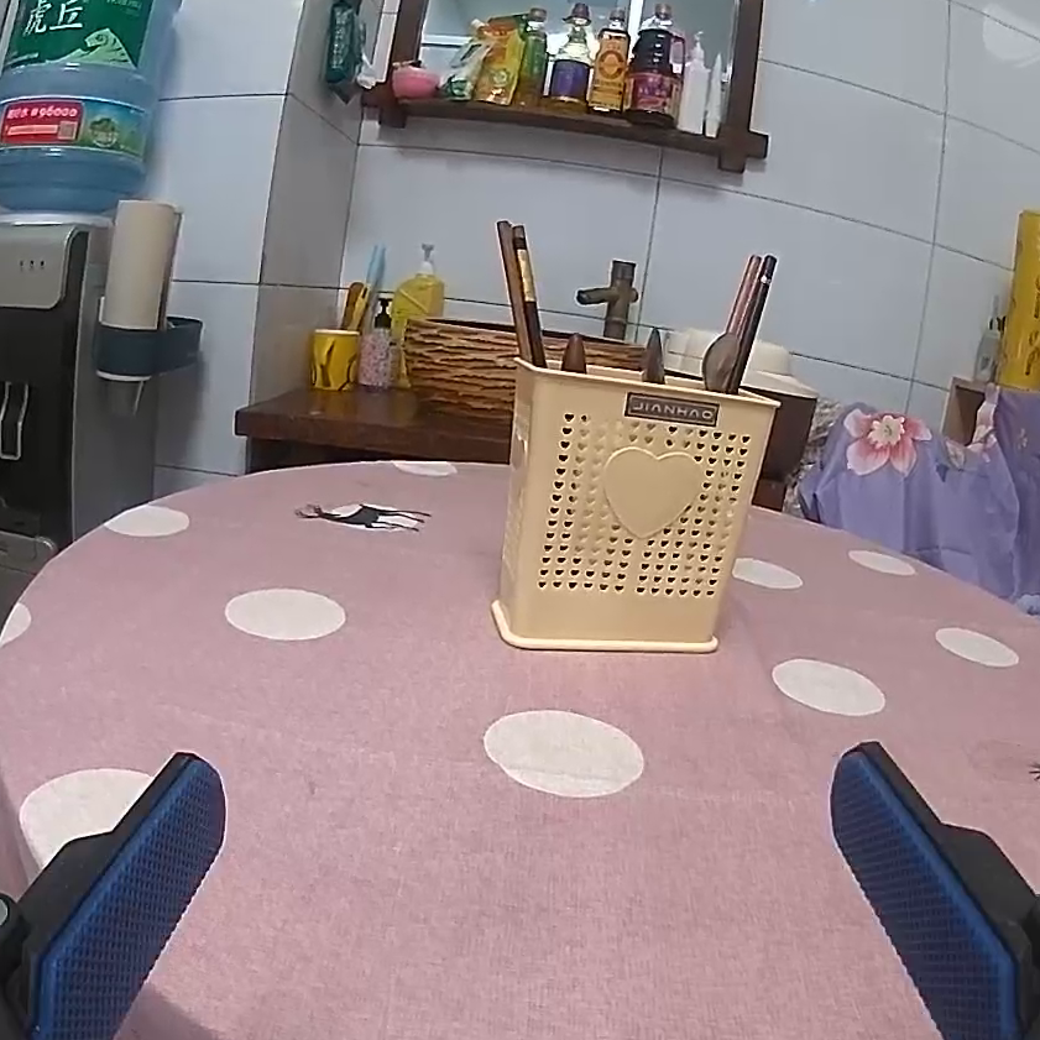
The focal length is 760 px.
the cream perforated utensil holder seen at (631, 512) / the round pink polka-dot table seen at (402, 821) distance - 8.3 in.
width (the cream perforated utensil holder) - 5.3 in.
